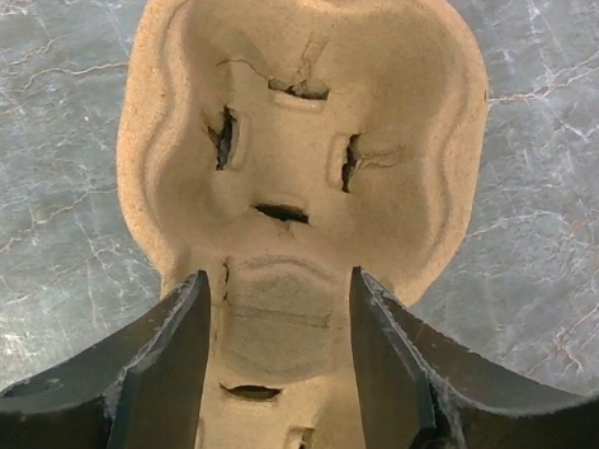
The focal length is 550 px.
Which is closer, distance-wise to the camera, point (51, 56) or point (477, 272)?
point (51, 56)

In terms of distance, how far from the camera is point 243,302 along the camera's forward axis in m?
0.154

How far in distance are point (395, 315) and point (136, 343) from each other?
5.0 centimetres

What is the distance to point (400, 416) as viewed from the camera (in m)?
0.082

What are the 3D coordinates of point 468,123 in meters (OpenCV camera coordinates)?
(0.048, -0.029, 0.156)

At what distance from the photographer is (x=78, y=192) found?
223 millimetres

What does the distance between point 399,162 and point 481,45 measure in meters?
0.123

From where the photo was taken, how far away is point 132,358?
0.285ft

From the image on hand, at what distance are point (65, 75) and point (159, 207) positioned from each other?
4.32 inches

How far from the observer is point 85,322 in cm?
22.3

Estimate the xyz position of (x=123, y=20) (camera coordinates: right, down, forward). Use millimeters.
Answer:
(-74, -86, 228)

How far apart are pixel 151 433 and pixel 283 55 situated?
0.418ft

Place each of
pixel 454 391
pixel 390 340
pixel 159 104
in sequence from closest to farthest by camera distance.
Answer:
pixel 454 391, pixel 390 340, pixel 159 104

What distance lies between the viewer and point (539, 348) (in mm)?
259

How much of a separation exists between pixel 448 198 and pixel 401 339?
70mm

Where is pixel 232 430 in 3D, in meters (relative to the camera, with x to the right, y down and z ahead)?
(-0.021, 0.065, 0.172)

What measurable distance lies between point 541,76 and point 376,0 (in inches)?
5.58

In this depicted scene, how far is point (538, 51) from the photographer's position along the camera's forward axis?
0.862 ft

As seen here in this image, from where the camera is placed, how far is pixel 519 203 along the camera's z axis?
10.18 inches

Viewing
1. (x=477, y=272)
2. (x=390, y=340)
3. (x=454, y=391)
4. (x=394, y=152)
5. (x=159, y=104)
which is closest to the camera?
(x=454, y=391)

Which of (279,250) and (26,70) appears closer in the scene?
(279,250)

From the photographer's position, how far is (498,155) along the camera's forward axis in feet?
0.844
